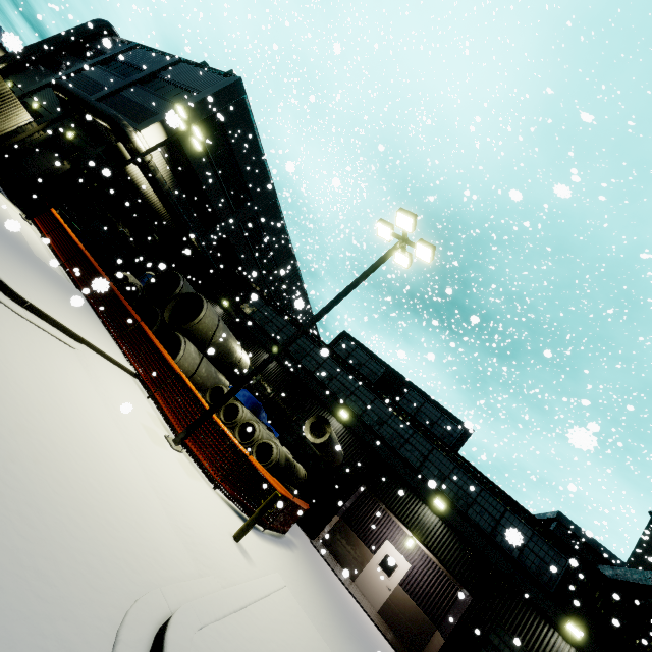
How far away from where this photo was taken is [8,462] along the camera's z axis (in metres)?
3.79

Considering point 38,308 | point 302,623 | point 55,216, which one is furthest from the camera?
point 55,216

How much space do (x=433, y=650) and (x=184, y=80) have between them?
34810 millimetres

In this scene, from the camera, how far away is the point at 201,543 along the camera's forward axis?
5957 mm

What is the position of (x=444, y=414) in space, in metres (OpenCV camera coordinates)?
(7.39, 5.49, 20.30)

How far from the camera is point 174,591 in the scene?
4.39m

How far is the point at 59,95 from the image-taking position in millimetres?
22578

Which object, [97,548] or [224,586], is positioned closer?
[97,548]

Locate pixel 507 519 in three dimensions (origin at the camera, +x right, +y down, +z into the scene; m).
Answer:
(8.17, 8.67, 14.65)

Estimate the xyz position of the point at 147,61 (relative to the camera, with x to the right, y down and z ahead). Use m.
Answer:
(-14.45, -21.36, 26.34)

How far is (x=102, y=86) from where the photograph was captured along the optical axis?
973 inches

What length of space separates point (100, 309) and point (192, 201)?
554 inches

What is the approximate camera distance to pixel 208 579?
17.5 ft

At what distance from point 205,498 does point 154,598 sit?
4051 mm

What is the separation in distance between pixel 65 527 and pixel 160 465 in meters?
3.48

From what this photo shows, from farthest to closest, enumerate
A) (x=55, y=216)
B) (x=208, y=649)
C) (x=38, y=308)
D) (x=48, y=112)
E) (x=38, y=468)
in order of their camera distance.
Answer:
(x=48, y=112), (x=55, y=216), (x=38, y=308), (x=38, y=468), (x=208, y=649)

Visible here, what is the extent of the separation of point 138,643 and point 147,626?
10.9 inches

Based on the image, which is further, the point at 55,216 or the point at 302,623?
the point at 55,216

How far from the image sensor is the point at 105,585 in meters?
3.60

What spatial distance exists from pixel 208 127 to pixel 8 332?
20.6m

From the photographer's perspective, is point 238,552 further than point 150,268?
No

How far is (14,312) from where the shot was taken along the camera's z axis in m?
7.09

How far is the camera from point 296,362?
2030 cm
